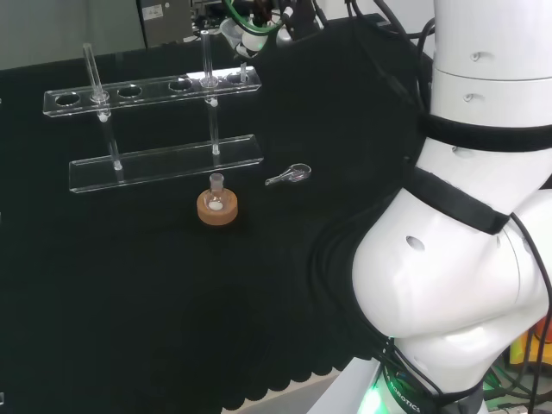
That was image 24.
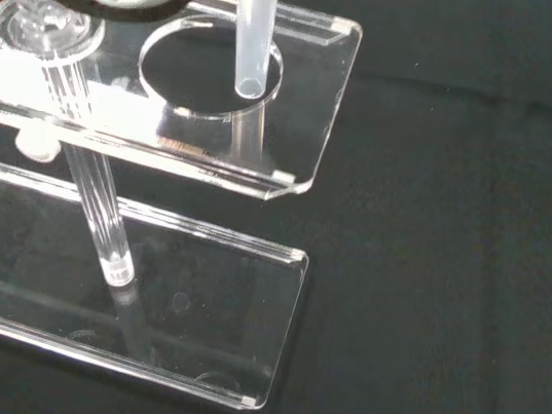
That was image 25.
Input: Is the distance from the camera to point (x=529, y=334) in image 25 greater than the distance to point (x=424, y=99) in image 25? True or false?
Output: false
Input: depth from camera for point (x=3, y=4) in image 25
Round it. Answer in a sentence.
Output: Point (x=3, y=4) in image 25 has a depth from the camera of 0.21 m.
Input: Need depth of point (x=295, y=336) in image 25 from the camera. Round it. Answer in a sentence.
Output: Measured from the camera, point (x=295, y=336) in image 25 is 0.35 m away.
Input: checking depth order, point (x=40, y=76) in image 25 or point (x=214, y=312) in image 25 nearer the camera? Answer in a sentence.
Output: Point (x=40, y=76) in image 25 and point (x=214, y=312) in image 25 differ in depth, and the closer of them is point (x=40, y=76) in image 25.
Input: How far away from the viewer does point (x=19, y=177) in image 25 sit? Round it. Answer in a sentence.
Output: The distance from the camera to point (x=19, y=177) in image 25 is 0.39 m.
